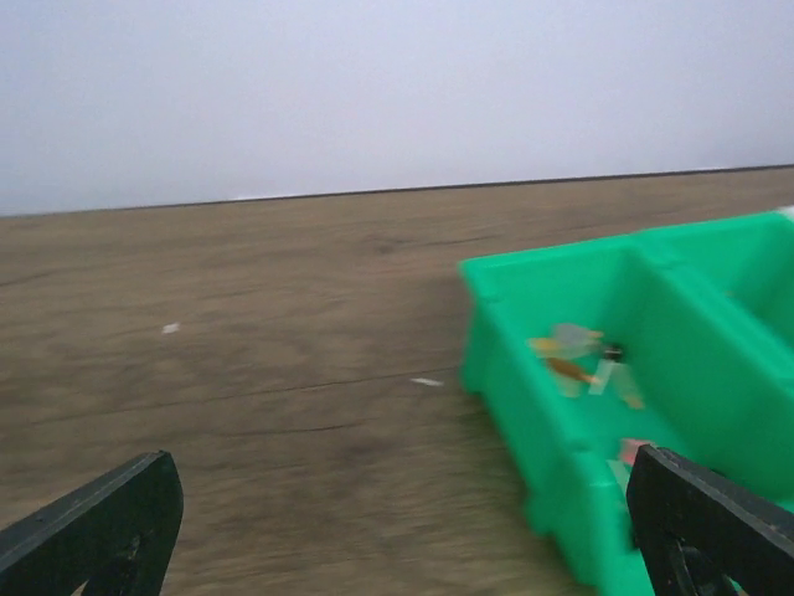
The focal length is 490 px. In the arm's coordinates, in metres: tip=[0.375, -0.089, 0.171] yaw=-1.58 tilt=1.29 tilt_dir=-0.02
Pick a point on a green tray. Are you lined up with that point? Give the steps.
Green tray: pixel (692, 297)
Spot straight below the gripper: below the picture
Gap right in the picture ≈ 0.162 m
Gap up in the picture ≈ 0.152 m
Picture right, in the arm's axes = (cos(yaw), sin(yaw)) = (cos(-1.58), sin(-1.58)) = (-0.009, -1.000)
Picture up, in the arm's axes = (-sin(yaw), cos(yaw)) = (1.000, -0.009)
Move = gap right × picture right + gap up × picture up = 0.162 × (-0.009, -1.000) + 0.152 × (1.000, -0.009) = (0.151, -0.163) m
New position = tip + move = (0.375, -0.089) + (0.151, -0.163) = (0.526, -0.252) m
Length of the move = √(0.151² + (-0.163)²) = 0.222 m
Lined up (within 0.02 m)? 0.222 ≥ 0.02, so no
